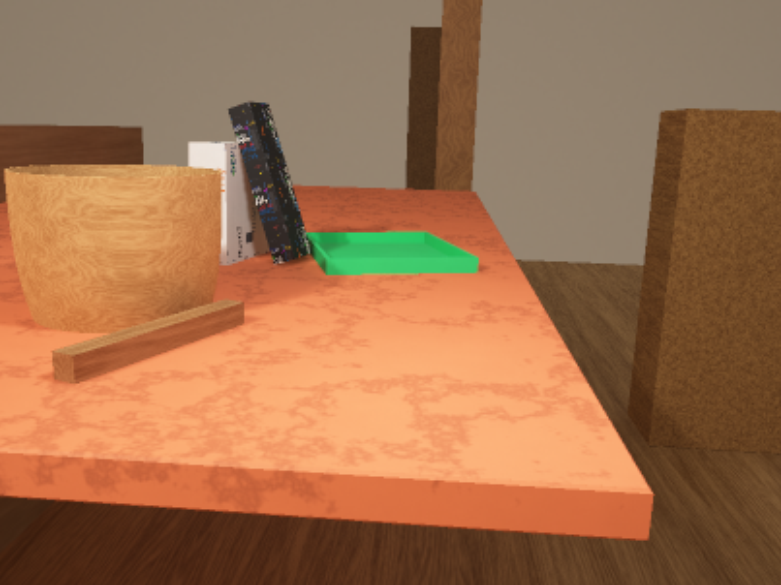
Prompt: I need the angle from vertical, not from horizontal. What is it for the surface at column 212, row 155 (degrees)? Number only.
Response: 0

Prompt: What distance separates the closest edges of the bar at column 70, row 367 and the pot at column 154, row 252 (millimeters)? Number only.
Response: 19

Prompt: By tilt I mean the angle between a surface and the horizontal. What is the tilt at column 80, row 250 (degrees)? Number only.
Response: 86

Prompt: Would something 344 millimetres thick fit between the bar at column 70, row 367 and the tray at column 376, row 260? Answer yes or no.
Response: no

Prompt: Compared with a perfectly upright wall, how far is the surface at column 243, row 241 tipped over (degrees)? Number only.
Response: 0

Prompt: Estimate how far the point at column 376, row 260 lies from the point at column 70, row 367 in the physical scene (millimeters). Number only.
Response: 463

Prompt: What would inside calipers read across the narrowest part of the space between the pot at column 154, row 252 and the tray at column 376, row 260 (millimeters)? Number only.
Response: 178

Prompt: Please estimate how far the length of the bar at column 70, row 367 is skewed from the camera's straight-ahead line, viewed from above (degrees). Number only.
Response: 26

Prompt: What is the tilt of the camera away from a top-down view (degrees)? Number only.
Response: 77

